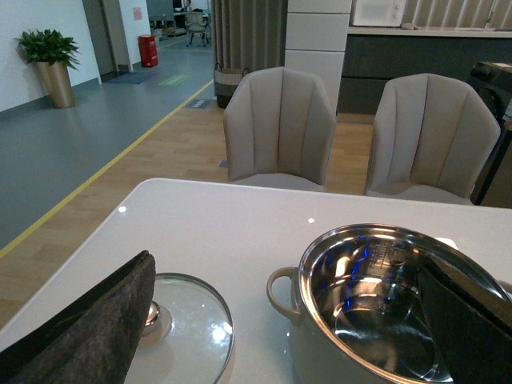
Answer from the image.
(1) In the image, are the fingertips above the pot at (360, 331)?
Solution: Yes.
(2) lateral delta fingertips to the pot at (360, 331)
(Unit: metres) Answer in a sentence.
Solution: The lateral offset of the pot at (360, 331) from the gripper fingertips is 0.135 m to the right.
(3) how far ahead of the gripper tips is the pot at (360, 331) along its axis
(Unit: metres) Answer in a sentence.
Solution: The forward offset of the pot at (360, 331) from the gripper's fingertips along the approach axis is 0.207 m.
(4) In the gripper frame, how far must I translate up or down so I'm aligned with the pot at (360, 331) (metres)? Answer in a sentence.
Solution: In the eye-in-hand camera, the up/down gap between the gripper's aim and the pot at (360, 331) is 0.307 m down.
